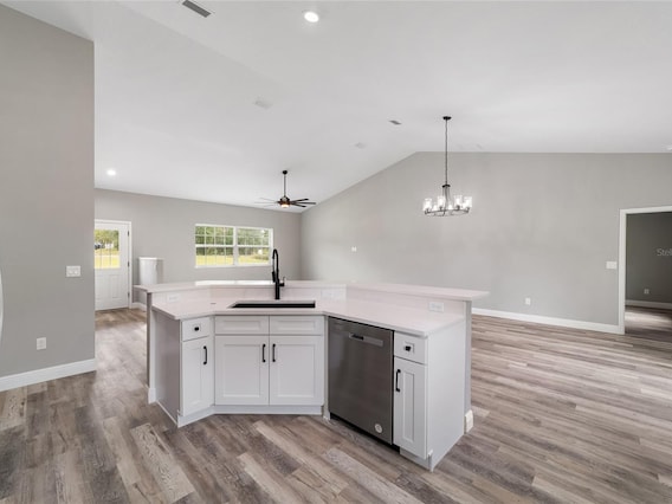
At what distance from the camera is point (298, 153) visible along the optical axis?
6181mm

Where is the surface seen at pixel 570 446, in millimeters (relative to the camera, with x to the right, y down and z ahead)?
(1589, 1324, 2256)

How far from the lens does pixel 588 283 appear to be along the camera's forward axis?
5305 mm

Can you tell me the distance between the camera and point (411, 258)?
284 inches

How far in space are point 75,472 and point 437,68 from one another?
13.6 ft

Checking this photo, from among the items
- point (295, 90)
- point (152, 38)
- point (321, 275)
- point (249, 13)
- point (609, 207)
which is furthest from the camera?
point (321, 275)

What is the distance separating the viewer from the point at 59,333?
3168mm

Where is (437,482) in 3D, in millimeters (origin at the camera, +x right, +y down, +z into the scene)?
(576, 1323, 1868)

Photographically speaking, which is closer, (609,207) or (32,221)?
(32,221)

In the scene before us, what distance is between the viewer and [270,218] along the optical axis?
9.47m

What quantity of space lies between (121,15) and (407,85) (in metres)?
2.82

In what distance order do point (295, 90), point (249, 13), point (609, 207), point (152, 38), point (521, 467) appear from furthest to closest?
point (609, 207)
point (295, 90)
point (152, 38)
point (249, 13)
point (521, 467)

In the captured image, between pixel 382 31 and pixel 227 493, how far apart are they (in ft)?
11.0

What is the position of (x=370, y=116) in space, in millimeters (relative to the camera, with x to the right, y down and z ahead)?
(530, -2117, 5022)

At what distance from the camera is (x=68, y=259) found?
3216 mm

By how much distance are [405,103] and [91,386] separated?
15.4ft

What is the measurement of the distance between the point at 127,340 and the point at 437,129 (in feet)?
18.5

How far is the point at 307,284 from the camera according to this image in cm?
305

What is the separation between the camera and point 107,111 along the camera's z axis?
413cm

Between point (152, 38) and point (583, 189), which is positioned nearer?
point (152, 38)

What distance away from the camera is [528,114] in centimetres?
389

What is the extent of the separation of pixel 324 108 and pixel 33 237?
12.7ft

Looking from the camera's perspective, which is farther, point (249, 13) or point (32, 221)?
point (32, 221)
